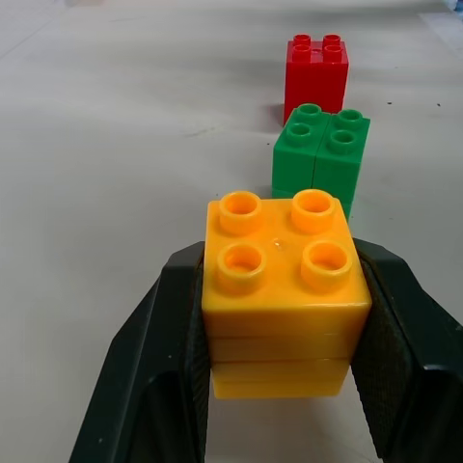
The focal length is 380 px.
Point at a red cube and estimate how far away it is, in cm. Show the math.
Location: (316, 72)
Edge pixels: (286, 78), (346, 81)
Apparent size = √((346 - 286)² + (81 - 78)²) = 60 px
True size ≈ 3.1 cm
Distance from the camera = focal length × true size / apparent size = 380 × 3.1 / 60 = 19.6 cm
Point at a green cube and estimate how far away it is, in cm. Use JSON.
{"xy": [321, 159], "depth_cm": 13.8}
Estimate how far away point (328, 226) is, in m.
0.084
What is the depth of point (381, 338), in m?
0.068
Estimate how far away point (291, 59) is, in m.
0.194
